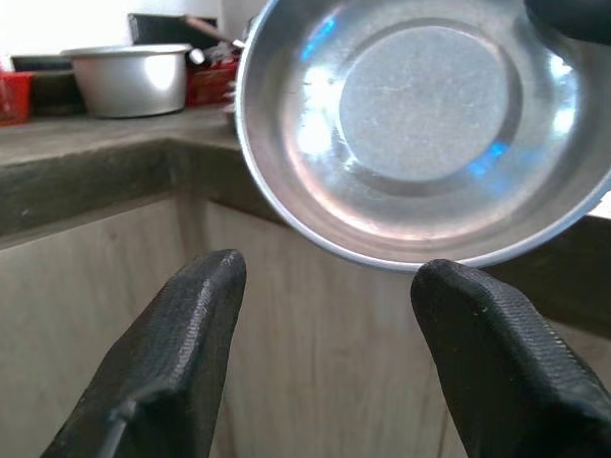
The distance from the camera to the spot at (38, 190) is 47.4 centimeters.
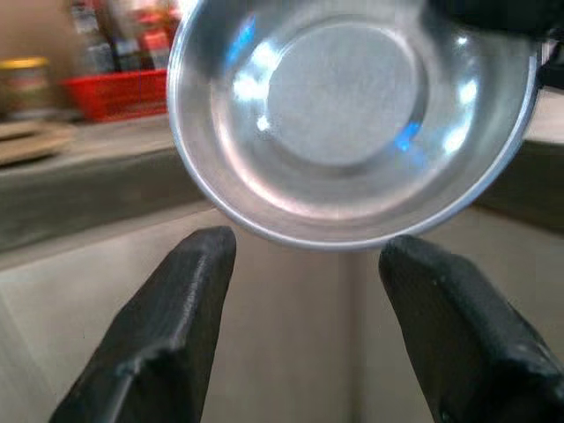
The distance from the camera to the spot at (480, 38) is 17.8 centimeters.
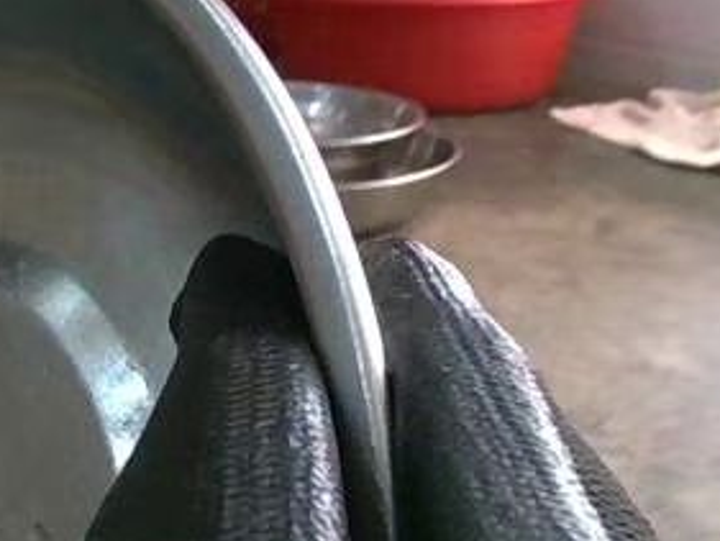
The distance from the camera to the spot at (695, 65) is 87.4 centimeters.
